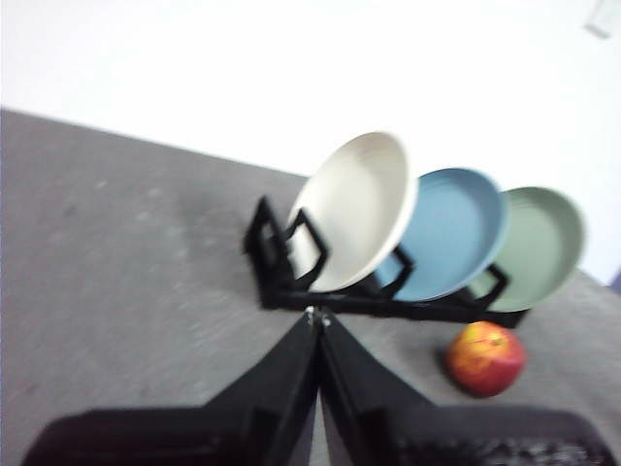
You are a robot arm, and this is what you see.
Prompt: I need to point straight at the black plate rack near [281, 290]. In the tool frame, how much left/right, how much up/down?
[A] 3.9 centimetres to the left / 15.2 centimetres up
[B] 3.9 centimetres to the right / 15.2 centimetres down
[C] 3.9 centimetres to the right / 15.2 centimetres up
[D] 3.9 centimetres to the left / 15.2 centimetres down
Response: D

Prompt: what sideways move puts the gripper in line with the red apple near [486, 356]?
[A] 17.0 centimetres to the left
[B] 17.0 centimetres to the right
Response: B

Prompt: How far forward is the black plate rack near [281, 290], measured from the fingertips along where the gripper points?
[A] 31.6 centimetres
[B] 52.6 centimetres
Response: A

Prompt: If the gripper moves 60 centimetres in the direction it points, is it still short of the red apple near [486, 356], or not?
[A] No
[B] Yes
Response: A

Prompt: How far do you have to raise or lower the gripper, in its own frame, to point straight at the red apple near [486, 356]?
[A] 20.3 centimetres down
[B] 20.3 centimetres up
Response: A

